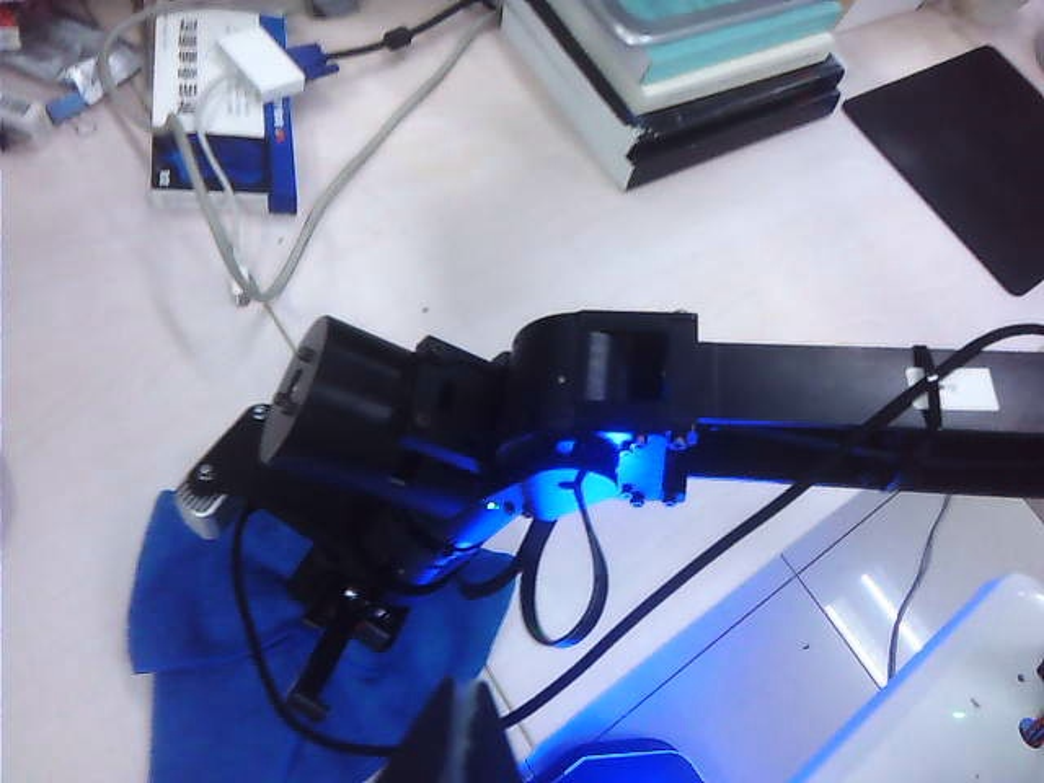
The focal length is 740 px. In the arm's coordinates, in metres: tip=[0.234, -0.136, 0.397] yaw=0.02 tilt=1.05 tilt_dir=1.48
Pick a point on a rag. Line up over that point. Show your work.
Rag: pixel (198, 654)
Going straight down, the gripper lands: below the image
Error right in the image ≈ -0.104 m
Error up in the image ≈ 0.064 m
Image right, in the arm's axes = (cos(yaw), sin(yaw)) = (cos(0.02), sin(0.02)) = (1.000, 0.020)
Image up, in the arm's axes = (-sin(yaw), cos(yaw)) = (-0.020, 1.000)
Move = error right · image right + error up · image up = -0.104 · (1.000, 0.020) + 0.064 · (-0.020, 1.000) = (-0.105, 0.062) m
New position = tip + move = (0.234, -0.136) + (-0.105, 0.062) = (0.129, -0.074) m
Distance to move = √((-0.105)² + 0.062²) = 0.122 m
Already lined up (within 0.02 m)? 0.122 ≥ 0.02, so no
